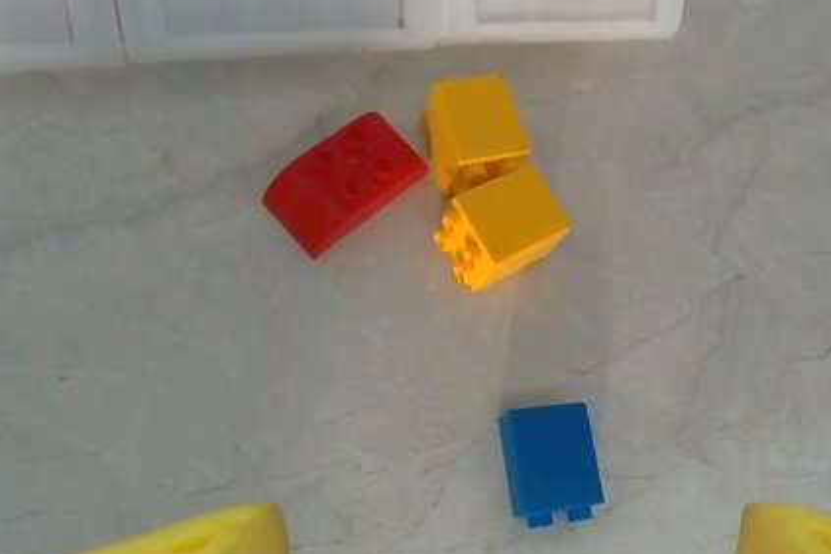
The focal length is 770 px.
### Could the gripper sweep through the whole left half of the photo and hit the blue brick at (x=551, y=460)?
no

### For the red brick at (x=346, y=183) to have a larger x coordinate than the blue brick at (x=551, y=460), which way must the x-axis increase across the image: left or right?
left

